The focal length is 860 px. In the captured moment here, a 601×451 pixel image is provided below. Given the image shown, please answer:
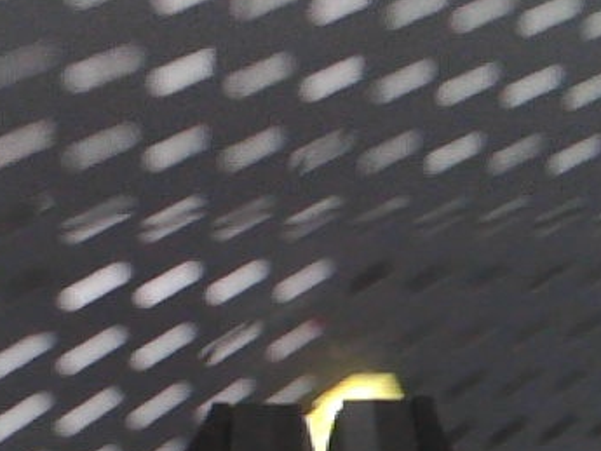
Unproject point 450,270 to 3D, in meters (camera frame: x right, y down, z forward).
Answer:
(0.037, 0.011, 0.210)

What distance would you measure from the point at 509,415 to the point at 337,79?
108 millimetres

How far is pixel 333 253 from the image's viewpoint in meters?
0.200

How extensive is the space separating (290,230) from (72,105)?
0.054 metres

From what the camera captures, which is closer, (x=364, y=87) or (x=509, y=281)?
(x=364, y=87)

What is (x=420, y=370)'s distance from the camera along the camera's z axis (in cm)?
21.7

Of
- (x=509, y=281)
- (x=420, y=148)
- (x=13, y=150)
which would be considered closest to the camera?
(x=13, y=150)

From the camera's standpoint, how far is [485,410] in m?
0.228

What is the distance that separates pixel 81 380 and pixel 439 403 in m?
0.091

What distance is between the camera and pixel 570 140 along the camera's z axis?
202 mm

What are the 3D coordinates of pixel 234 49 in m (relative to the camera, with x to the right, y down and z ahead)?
(-0.013, -0.035, 0.171)

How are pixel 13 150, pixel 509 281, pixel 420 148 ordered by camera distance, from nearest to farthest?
pixel 13 150
pixel 420 148
pixel 509 281

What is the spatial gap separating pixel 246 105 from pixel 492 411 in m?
0.110

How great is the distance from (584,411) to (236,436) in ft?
0.541

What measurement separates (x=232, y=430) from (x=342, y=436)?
0.013 metres

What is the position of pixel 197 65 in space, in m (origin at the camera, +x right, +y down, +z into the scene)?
(-0.020, -0.032, 0.171)

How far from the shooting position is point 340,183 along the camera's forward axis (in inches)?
7.58

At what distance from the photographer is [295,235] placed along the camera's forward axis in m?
0.195

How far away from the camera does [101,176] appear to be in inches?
7.03

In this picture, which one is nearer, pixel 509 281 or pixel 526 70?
pixel 526 70

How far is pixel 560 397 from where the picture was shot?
0.233m

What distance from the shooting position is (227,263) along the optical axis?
193 mm
